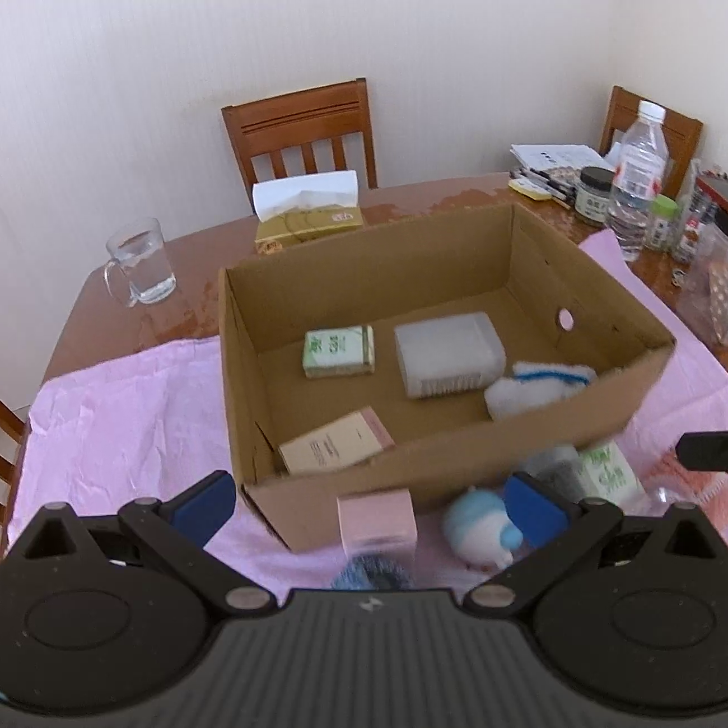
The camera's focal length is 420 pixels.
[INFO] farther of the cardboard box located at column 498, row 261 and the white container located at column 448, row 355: The cardboard box
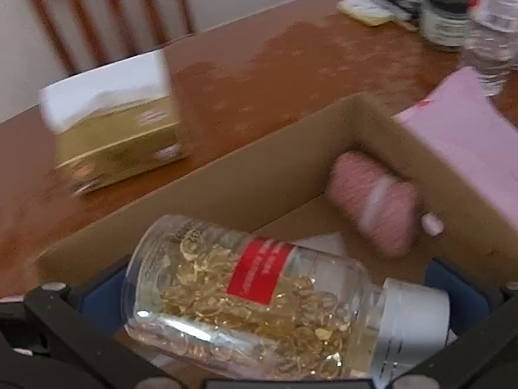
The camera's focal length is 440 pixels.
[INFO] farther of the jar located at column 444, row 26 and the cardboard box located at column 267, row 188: The jar
